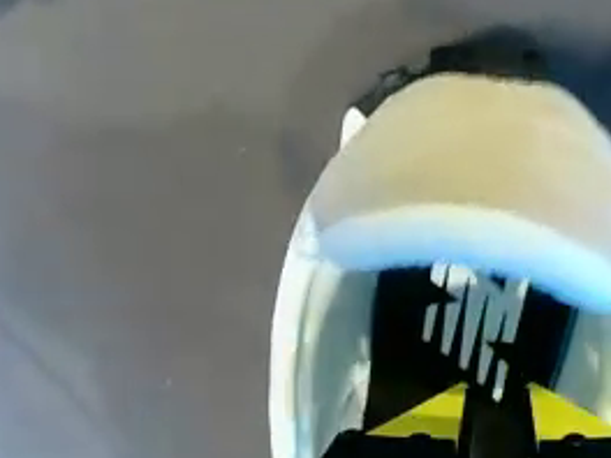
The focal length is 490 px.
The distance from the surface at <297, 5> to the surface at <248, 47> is 2.4 centimetres.
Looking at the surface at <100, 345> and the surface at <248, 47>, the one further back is the surface at <100, 345>.
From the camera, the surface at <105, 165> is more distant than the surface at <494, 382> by 9.1 centimetres.
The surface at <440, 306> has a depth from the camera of 13.0 centimetres.
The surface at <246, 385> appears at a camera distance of 21.3 centimetres.
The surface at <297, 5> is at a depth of 16.9 centimetres.
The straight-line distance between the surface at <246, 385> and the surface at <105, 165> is 11.6 centimetres.
